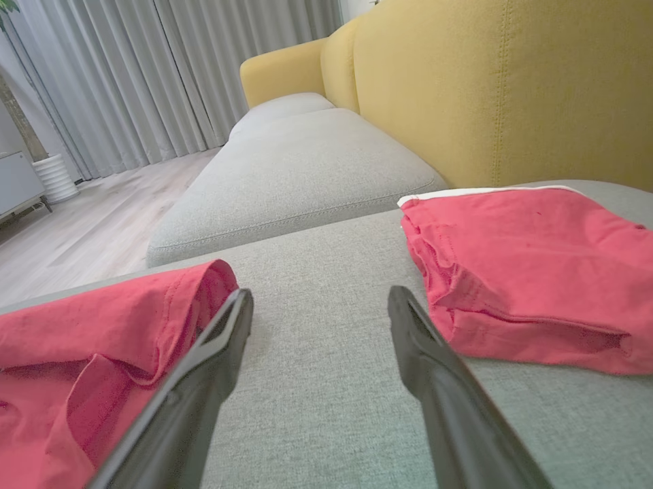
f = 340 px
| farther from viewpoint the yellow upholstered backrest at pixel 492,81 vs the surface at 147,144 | surface at 147,144 |
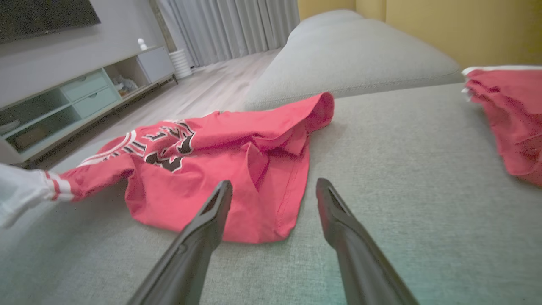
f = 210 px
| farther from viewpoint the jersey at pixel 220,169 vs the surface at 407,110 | surface at 407,110 |
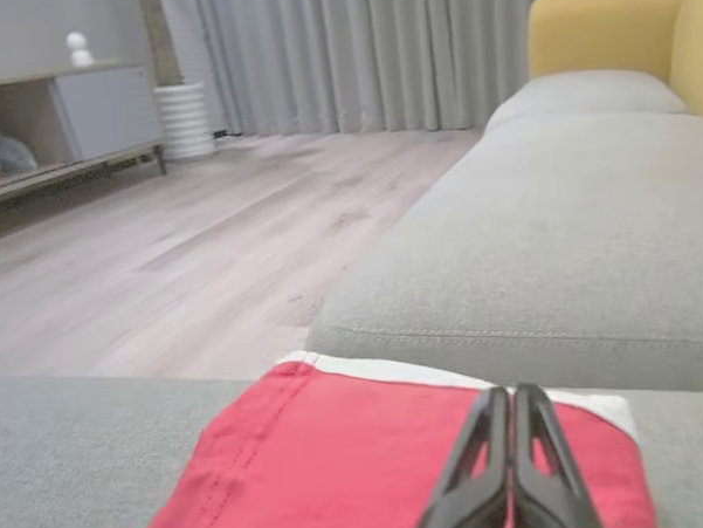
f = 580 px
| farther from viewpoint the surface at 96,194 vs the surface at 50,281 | surface at 96,194 |
